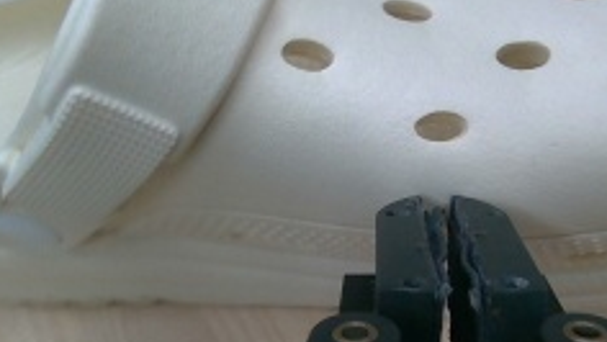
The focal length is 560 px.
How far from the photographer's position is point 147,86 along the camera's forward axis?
4.19 inches

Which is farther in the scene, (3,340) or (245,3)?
(3,340)

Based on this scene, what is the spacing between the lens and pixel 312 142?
111 millimetres

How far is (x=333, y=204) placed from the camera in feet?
0.39

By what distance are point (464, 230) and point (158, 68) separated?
0.200 ft

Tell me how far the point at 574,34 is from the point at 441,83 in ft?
0.11

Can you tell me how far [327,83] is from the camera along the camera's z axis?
4.41 inches

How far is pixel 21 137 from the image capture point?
0.396ft

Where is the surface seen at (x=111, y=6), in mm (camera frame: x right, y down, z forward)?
(-31, -27, 102)

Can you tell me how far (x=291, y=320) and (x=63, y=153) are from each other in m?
0.07

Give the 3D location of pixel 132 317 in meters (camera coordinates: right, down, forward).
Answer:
(-0.051, 0.045, 0.175)

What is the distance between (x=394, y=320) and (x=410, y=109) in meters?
0.05

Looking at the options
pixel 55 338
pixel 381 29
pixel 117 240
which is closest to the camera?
pixel 381 29

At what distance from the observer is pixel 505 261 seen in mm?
79

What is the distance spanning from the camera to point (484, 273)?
7.7 centimetres

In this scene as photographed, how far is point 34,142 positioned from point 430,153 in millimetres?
76

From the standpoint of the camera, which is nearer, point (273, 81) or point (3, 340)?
point (273, 81)

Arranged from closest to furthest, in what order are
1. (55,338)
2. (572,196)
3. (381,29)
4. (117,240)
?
(572,196) → (381,29) → (117,240) → (55,338)

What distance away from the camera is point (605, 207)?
0.10 meters

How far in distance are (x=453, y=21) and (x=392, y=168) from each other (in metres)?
0.04

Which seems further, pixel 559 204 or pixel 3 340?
pixel 3 340

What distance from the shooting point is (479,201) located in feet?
0.34

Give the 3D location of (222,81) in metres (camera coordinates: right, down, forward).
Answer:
(-0.014, -0.016, 0.109)
